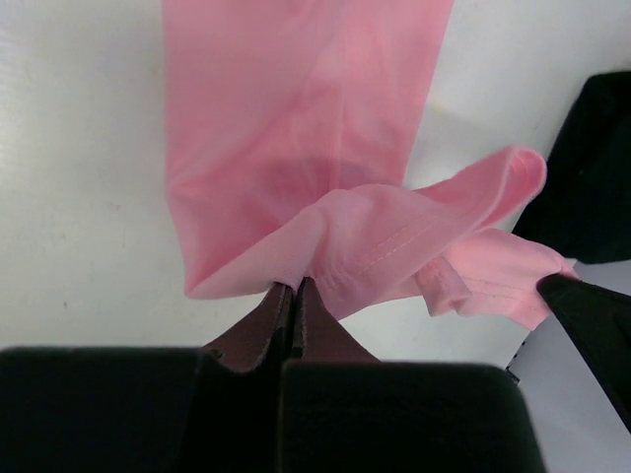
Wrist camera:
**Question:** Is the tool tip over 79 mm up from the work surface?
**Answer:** yes

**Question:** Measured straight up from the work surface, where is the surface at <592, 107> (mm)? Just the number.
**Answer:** 16

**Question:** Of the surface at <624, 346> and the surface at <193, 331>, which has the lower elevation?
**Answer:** surface at <193, 331>

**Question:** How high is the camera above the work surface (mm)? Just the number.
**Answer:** 248

